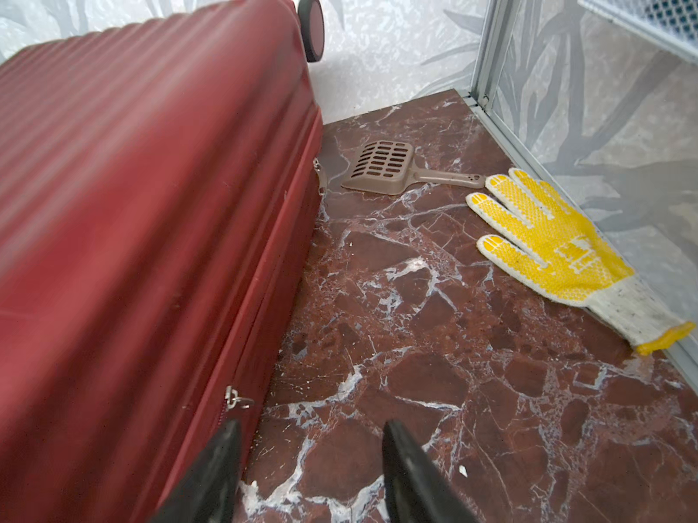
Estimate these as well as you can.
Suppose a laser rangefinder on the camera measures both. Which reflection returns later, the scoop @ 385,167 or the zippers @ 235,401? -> The scoop.
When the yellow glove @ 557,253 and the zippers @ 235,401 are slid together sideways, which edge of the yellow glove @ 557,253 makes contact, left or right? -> Left.
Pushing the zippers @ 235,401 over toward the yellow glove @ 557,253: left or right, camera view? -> Right.
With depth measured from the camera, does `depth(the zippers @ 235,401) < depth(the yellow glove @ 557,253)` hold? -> Yes.
